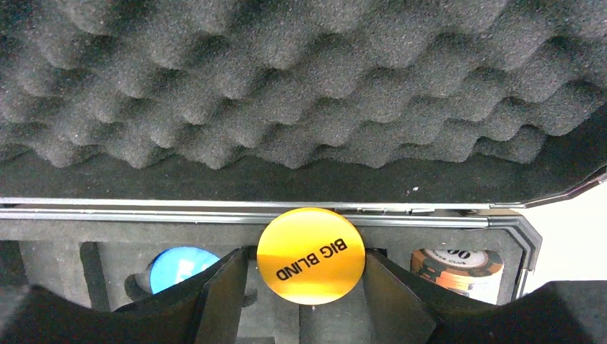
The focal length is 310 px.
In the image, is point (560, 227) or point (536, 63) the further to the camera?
point (560, 227)

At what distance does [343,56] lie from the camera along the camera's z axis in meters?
0.092

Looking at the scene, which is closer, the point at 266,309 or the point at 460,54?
the point at 460,54

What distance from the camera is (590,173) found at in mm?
105

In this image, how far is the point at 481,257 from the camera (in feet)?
0.449

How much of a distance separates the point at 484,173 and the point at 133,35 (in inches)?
5.35

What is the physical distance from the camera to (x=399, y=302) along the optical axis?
0.288 feet

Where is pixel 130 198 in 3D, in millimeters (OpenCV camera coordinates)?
(-75, 9, 130)

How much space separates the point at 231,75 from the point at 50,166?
10.2cm

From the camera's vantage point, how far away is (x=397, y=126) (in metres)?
0.116

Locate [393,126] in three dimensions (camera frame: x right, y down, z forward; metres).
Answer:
(0.032, -0.019, 0.117)

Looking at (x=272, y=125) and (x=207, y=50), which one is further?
(x=272, y=125)

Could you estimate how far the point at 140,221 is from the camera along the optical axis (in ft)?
0.457

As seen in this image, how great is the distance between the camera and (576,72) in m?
0.090

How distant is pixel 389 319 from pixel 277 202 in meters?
0.060

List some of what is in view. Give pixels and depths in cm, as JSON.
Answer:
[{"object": "blue disc", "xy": [175, 265], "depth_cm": 16.4}, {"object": "yellow BIG BLIND disc", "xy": [311, 256], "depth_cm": 12.4}]

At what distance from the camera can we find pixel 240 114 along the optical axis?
0.370ft

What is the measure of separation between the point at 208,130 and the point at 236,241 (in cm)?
5.1
